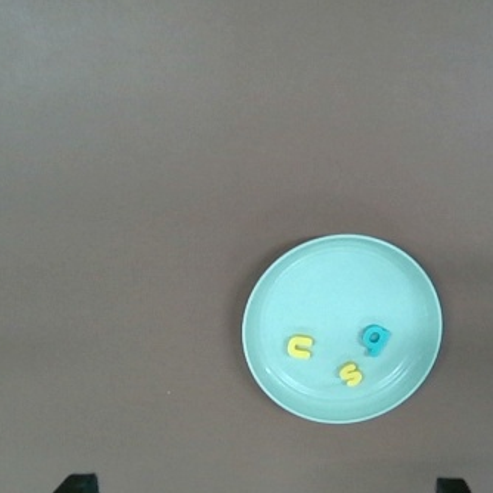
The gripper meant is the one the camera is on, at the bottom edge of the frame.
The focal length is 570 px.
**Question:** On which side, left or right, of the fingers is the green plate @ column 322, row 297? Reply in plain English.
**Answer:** Right.

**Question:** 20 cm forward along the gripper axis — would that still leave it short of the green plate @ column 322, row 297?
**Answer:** Yes.

